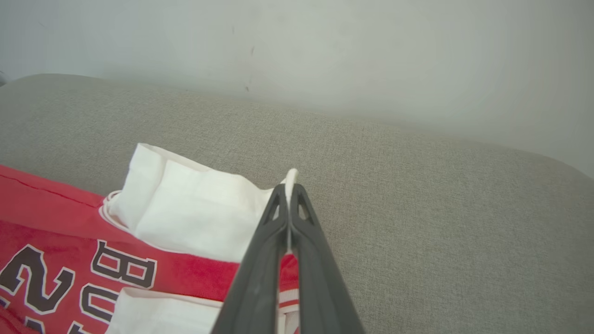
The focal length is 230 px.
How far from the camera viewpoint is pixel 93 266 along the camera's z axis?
18.8 centimetres

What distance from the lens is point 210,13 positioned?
39.1 centimetres

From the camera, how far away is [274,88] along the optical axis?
48.1 cm

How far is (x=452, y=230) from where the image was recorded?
21.9cm

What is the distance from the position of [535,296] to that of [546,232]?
0.077m

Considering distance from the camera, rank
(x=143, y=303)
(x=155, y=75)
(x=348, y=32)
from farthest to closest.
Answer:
1. (x=155, y=75)
2. (x=348, y=32)
3. (x=143, y=303)

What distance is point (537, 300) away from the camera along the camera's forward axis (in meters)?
0.185

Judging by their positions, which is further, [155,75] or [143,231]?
[155,75]

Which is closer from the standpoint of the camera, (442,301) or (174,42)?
(442,301)

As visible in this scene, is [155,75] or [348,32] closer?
[348,32]

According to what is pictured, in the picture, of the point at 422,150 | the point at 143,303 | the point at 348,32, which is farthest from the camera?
the point at 348,32

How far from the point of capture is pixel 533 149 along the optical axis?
41.4 centimetres

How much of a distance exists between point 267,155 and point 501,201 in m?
0.267

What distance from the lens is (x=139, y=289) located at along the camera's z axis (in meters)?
0.178

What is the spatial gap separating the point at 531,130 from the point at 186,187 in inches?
21.67

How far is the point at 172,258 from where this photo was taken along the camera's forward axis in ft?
0.643

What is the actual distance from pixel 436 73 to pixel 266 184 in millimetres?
333

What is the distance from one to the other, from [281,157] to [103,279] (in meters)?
0.197

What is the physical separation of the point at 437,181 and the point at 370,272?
0.447 feet

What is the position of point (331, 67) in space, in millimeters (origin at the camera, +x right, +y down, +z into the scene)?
(64, -177, 407)

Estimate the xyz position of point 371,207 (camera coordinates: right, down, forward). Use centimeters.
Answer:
(7.7, 4.2, 22.9)

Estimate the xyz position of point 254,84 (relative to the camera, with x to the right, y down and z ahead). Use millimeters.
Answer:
(-88, -174, 488)

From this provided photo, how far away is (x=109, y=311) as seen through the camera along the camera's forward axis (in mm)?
173
